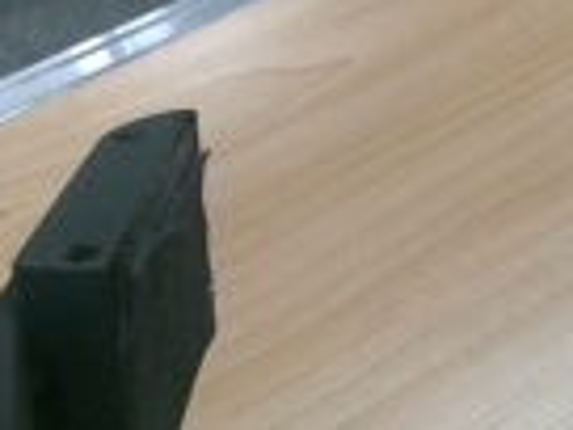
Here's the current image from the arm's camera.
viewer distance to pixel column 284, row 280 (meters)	0.30
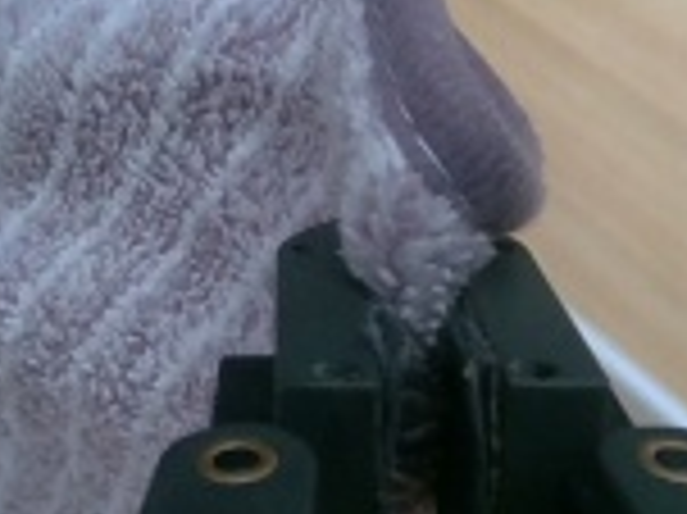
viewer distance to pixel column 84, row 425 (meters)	0.14
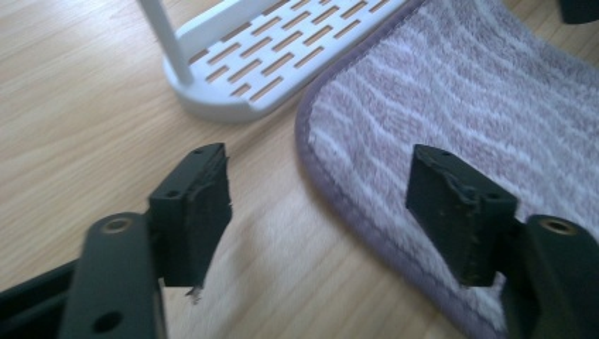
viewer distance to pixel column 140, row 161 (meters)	0.14
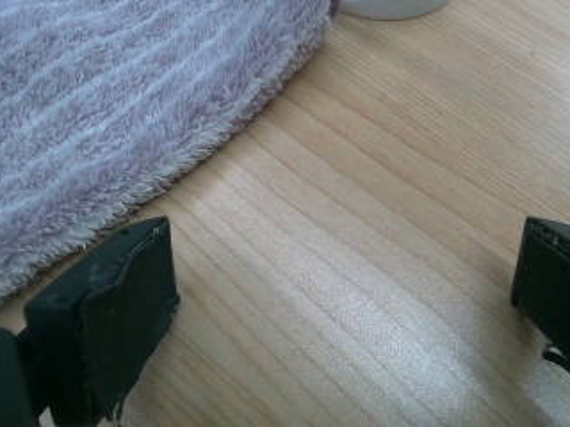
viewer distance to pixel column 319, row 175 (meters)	0.12
